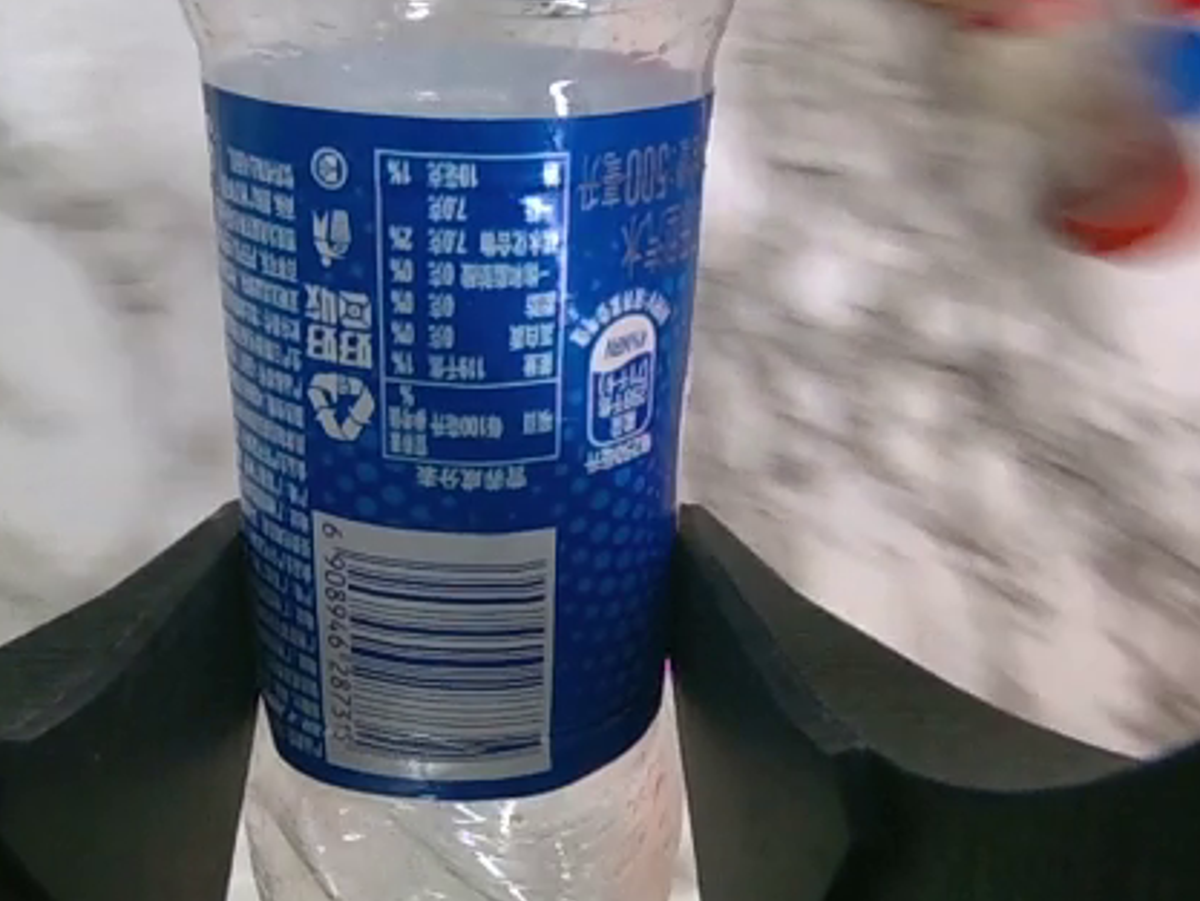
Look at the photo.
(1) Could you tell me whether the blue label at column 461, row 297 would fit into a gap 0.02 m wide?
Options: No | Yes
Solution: No
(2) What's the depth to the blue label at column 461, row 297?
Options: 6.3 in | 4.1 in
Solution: 4.1 in
